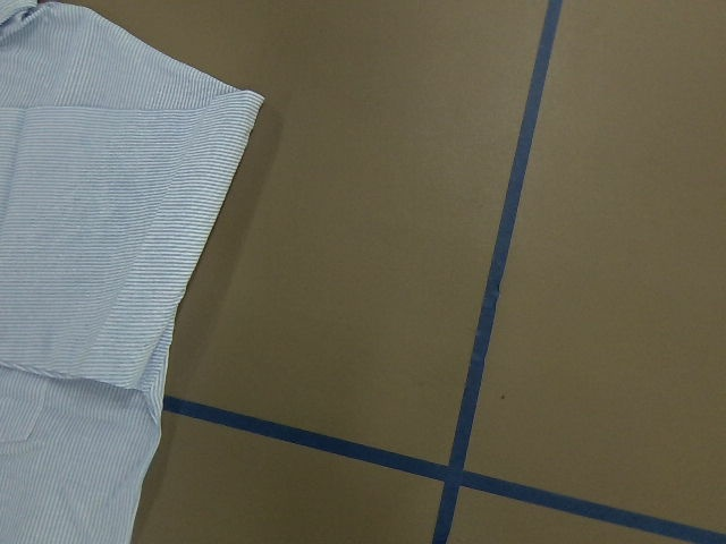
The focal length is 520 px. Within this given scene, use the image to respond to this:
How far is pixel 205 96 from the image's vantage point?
15.41 inches

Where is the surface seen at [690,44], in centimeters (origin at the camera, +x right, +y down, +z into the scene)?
(24.5, -17.0, 39.3)

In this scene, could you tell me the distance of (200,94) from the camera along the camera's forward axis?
39.2 cm

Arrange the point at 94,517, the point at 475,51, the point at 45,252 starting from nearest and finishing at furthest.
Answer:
the point at 94,517 < the point at 45,252 < the point at 475,51

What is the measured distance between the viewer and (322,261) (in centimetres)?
36.8

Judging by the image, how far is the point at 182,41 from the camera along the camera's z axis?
400 millimetres

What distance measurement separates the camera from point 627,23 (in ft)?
1.300

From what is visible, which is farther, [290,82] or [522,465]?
[290,82]

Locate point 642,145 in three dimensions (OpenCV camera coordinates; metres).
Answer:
(0.201, -0.090, 0.379)

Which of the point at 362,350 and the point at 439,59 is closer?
the point at 362,350

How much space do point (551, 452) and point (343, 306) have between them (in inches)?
6.60

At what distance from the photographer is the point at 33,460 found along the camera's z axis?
341 mm

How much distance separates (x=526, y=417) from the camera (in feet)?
1.138

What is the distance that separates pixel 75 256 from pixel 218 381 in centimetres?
13.6

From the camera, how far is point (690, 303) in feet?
1.177

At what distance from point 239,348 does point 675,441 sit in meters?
0.295

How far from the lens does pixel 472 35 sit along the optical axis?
0.396m

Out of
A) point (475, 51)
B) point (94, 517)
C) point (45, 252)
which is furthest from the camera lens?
point (475, 51)

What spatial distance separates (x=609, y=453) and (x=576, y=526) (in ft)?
0.167

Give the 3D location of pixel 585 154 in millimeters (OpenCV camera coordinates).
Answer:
(160, -84, 378)

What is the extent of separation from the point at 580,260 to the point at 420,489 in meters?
0.189

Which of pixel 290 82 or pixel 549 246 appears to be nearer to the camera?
pixel 549 246

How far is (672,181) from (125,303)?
389 millimetres
